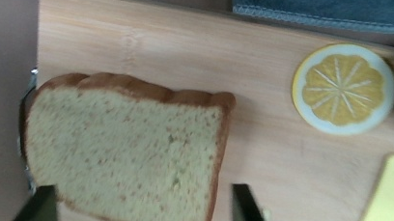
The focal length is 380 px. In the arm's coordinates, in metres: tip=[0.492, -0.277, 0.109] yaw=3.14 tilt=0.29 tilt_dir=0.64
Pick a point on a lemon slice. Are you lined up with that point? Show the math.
Lemon slice: at (344, 90)
Where the gripper would land: (180, 118)
Error right in the picture ≈ 0.099 m
Error up in the picture ≈ 0.021 m
Picture right, in the arm's axes = (cos(yaw), sin(yaw)) = (cos(3.14), sin(3.14)) = (-1.000, 0.002)
Picture up, in the arm's axes = (-sin(yaw), cos(yaw)) = (-0.002, -1.000)
Move = error right × picture right + error up × picture up = 0.099 × (-1.000, 0.002) + 0.021 × (-0.002, -1.000) = (-0.099, -0.021) m
Goal = tip + move = (0.492, -0.277) + (-0.099, -0.021) = (0.393, -0.298) m
Distance to move = √((-0.099)² + (-0.021)²) = 0.101 m
Lined up (within 0.02 m)? 0.101 ≥ 0.02, so no
